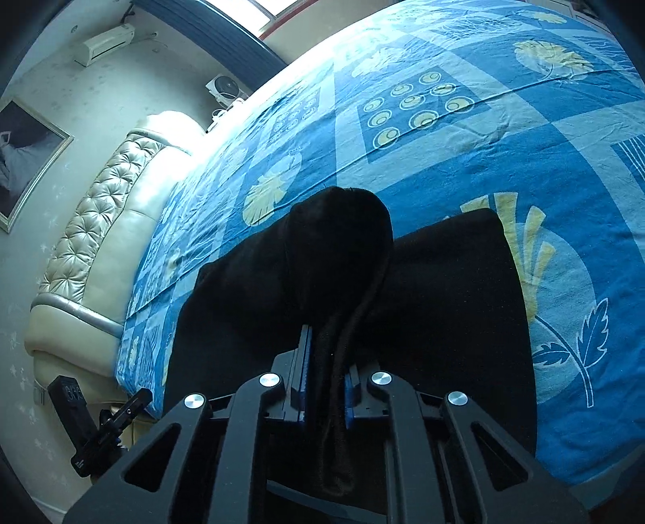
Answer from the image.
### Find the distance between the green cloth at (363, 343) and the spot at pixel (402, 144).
Green cloth not found.

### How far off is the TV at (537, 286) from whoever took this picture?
Not in view.

